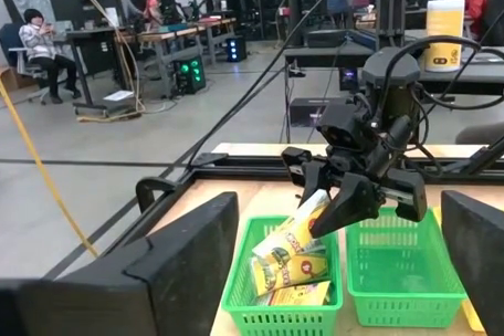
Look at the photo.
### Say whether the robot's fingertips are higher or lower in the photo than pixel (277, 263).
higher

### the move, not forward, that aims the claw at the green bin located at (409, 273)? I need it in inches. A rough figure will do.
5 inches right, then 10 inches down

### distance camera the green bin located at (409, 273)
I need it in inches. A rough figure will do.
17 inches

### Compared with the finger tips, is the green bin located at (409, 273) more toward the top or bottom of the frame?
bottom

